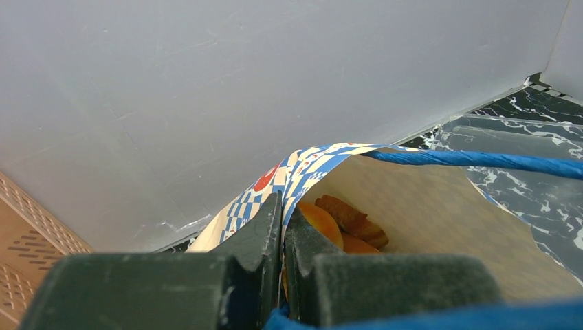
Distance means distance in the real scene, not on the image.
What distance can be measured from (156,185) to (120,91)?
0.160 meters

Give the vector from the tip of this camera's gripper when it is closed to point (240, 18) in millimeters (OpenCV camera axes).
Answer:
(-59, -218, 246)

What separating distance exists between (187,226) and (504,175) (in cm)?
53.7

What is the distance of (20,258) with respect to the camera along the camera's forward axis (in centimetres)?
43.6

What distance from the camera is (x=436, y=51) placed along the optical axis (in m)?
0.517

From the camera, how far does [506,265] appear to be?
6.66 inches

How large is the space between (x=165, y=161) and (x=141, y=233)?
15.3 centimetres

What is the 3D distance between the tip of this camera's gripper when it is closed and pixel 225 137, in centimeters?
35.1

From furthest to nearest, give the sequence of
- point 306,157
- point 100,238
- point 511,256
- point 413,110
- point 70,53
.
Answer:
point 413,110 → point 100,238 → point 70,53 → point 511,256 → point 306,157

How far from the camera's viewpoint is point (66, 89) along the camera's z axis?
376 millimetres

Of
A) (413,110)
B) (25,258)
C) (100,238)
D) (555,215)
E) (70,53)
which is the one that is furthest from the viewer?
(413,110)

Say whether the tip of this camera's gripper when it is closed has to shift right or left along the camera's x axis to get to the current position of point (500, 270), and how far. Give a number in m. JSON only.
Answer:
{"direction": "right", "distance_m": 0.128}

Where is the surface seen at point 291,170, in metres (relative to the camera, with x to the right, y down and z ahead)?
(0.003, 0.001, 0.144)

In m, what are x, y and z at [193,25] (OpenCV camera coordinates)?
(-0.120, -0.185, 0.382)

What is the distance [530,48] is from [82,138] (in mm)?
809

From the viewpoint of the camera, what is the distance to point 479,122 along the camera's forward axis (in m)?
0.556

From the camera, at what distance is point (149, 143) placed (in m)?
0.447

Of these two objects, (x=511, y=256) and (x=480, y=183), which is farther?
(x=480, y=183)

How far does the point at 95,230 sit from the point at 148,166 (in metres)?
0.153

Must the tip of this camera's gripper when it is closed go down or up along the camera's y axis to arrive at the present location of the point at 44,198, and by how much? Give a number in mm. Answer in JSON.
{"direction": "down", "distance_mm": 27}

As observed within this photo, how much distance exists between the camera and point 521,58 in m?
0.585

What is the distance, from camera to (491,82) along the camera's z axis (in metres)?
0.594

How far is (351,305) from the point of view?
0.031m

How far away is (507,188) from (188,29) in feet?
1.659

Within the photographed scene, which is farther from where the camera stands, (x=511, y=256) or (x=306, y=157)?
(x=511, y=256)

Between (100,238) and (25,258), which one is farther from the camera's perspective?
(100,238)

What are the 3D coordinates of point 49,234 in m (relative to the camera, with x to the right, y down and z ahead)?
(-0.301, 0.084, 0.374)
